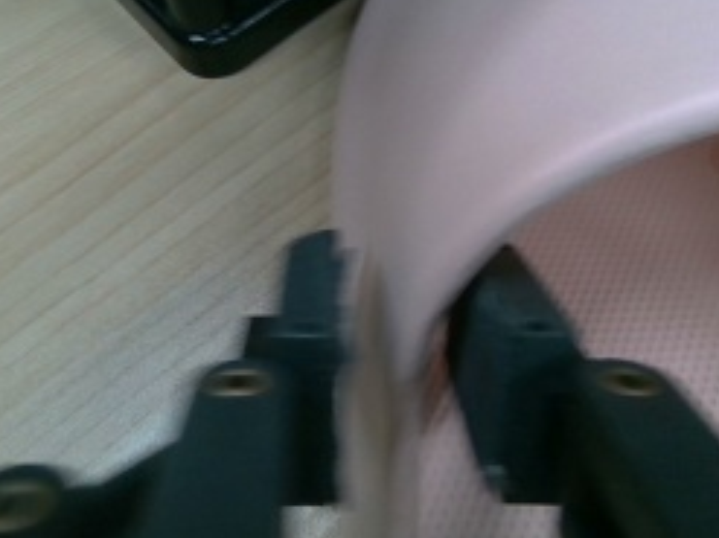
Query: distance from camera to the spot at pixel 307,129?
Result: 0.16 metres
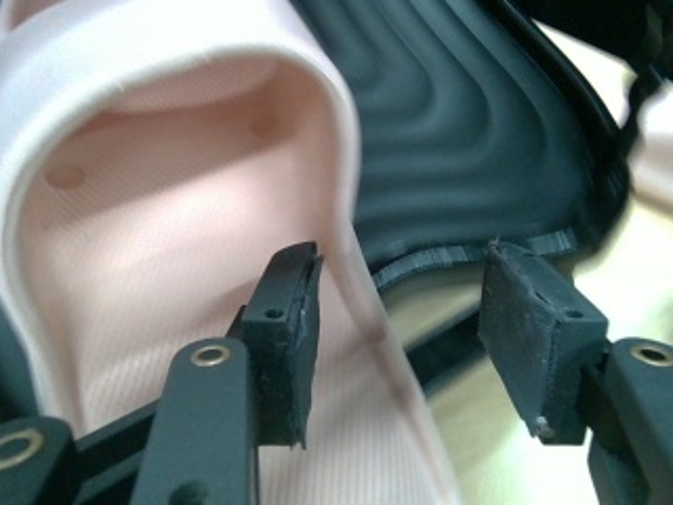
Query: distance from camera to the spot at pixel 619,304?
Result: 0.28 metres
